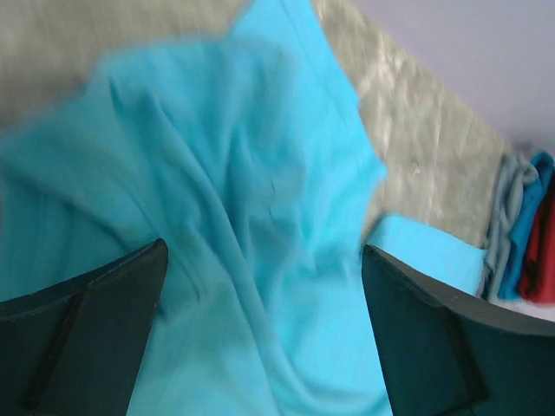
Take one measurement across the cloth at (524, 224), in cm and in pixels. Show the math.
Actual size ≈ 22.7 cm
Endpoints: (505, 298), (544, 152)
Size in the image = √((544 - 505)² + (298 - 152)²) = 151 px
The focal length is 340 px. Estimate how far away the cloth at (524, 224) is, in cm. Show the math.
Depth = focal length · actual size / size in the image = 340 · 22.7 / 151 = 51.1 cm
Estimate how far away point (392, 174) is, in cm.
29.7
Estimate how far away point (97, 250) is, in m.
0.140
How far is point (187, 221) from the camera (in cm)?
16.5
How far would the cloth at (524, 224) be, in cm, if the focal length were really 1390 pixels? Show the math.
Depth = focal length · actual size / size in the image = 1390 · 22.7 / 151 = 209.0 cm
